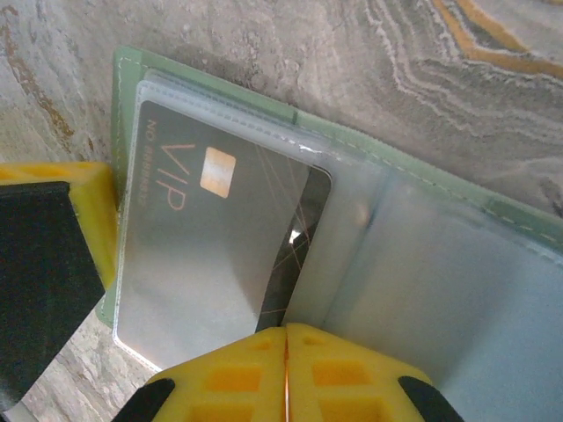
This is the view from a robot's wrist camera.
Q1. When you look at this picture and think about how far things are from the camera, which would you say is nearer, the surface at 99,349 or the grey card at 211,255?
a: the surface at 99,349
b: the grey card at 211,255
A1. b: the grey card at 211,255

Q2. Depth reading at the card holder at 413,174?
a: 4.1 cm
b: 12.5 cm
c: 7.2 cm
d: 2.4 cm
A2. c: 7.2 cm

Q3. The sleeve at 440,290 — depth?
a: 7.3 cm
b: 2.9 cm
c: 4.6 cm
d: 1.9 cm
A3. a: 7.3 cm

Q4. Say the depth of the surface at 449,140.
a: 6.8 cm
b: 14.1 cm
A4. a: 6.8 cm

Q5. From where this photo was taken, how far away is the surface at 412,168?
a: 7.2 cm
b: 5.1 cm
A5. a: 7.2 cm

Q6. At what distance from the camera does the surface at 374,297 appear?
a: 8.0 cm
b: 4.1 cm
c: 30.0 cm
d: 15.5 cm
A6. a: 8.0 cm

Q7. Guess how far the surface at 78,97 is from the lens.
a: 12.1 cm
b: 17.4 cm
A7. a: 12.1 cm

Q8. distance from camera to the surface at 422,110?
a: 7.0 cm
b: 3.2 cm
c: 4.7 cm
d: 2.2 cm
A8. a: 7.0 cm

